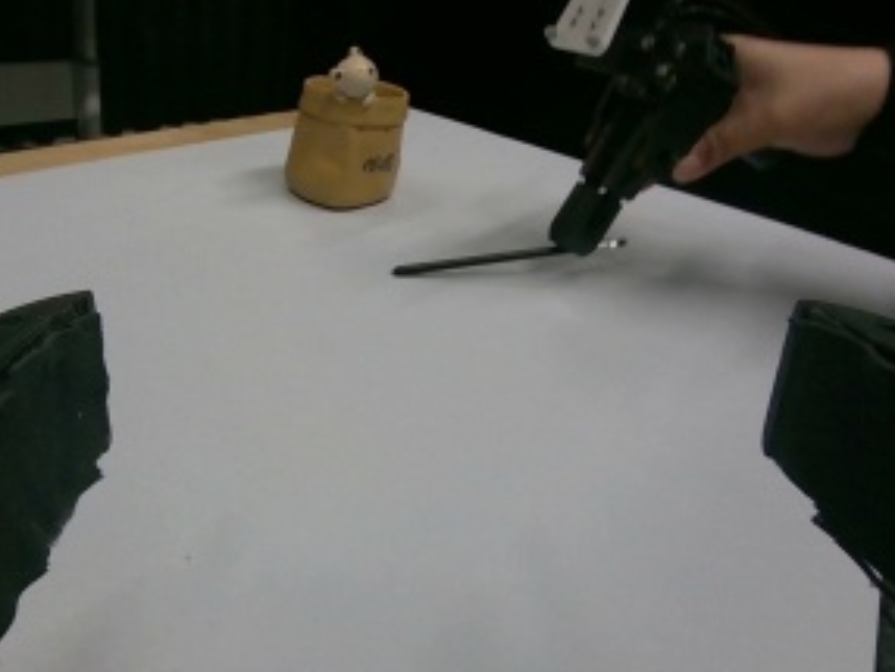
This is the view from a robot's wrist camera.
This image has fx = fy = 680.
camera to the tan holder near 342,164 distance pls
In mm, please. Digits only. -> 461
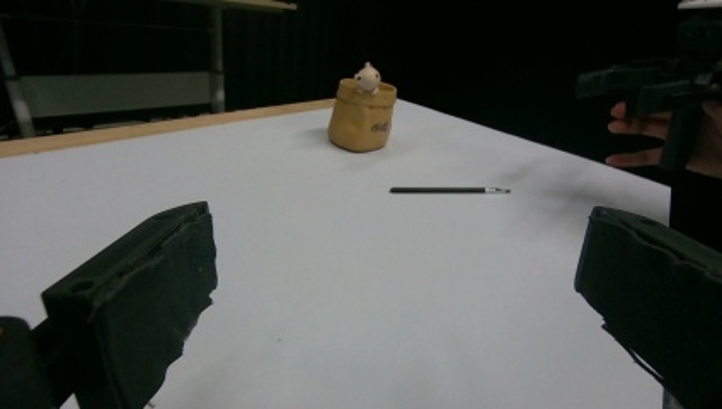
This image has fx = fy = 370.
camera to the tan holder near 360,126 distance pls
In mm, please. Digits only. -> 456
